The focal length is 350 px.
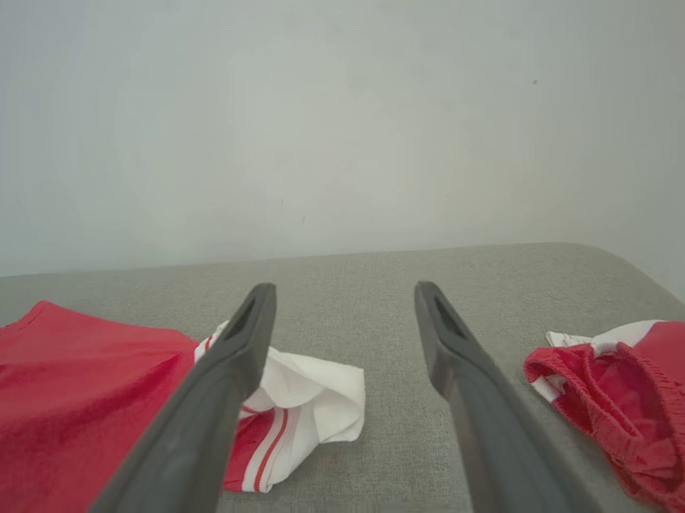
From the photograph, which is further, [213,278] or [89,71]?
[89,71]

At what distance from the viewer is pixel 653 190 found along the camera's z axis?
53.7 centimetres

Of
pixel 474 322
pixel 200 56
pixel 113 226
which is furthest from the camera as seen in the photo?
pixel 113 226

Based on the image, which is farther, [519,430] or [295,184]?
[295,184]

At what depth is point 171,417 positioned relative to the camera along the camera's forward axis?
2.55 inches

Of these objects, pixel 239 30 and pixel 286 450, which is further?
pixel 239 30

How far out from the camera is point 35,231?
64.7 cm

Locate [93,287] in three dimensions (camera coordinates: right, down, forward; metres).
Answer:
(-0.312, 0.039, 0.447)

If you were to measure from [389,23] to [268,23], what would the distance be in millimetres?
164

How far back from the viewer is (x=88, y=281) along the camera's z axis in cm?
46.6

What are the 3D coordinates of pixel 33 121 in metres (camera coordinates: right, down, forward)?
(-0.489, -0.215, 0.555)

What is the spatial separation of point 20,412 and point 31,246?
0.626 metres

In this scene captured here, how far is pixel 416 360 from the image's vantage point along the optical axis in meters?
0.284

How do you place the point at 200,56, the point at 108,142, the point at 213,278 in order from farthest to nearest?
1. the point at 108,142
2. the point at 200,56
3. the point at 213,278

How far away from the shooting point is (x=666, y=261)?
0.593 m

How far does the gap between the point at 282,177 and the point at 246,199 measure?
74mm

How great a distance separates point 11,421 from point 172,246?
487mm

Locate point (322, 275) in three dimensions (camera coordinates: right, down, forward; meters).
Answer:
(-0.023, 0.023, 0.421)

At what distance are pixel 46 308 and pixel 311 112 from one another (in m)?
0.407

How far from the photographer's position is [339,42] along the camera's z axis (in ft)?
1.571

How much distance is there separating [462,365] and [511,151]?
0.540 metres

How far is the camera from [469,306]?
13.52 inches

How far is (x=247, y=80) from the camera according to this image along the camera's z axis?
0.509m
